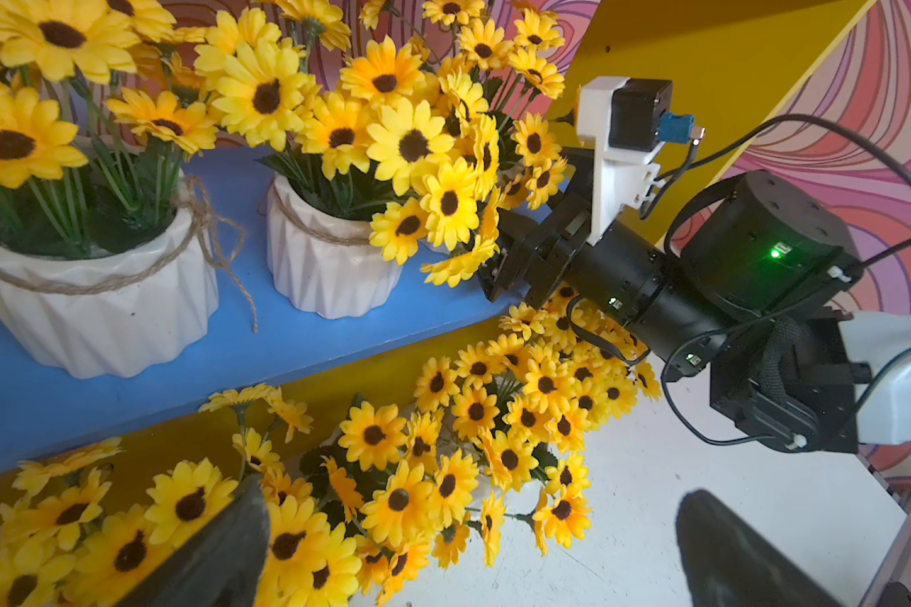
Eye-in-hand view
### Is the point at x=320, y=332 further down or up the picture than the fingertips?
In the picture, the point at x=320, y=332 appears further up.

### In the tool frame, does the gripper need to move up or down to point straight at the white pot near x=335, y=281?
You'd move down.

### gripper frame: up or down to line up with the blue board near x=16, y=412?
The gripper should go down.

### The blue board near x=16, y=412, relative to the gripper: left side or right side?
Left, I think.

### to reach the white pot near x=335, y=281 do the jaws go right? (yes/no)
no

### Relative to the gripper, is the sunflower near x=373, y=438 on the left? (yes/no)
yes

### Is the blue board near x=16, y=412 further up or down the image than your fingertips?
The blue board near x=16, y=412 is further up in the image.

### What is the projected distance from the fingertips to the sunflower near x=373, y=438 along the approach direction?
Still 11.4 centimeters.

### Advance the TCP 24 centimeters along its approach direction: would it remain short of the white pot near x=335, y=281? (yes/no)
no

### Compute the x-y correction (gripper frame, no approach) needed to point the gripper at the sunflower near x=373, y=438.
Move the gripper 5.5 centimeters to the left and 10.1 centimeters down.

